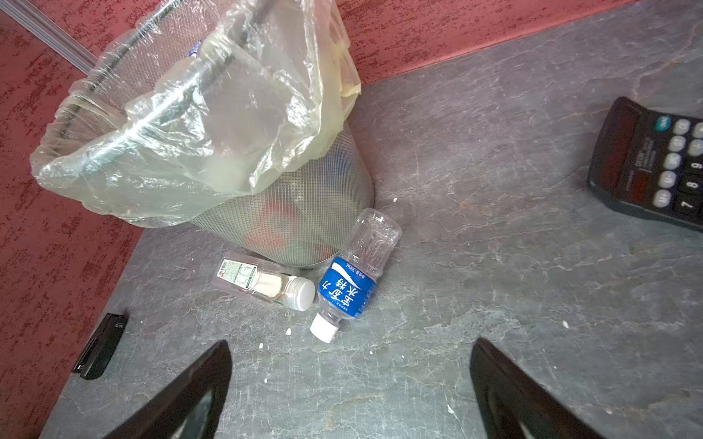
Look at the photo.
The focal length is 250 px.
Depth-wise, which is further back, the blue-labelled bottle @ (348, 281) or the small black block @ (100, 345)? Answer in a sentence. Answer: The small black block, it's more distant.
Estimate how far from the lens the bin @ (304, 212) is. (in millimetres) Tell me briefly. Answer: About 277 mm.
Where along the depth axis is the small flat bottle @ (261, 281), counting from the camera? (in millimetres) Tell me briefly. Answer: Roughly 344 mm from the viewpoint.
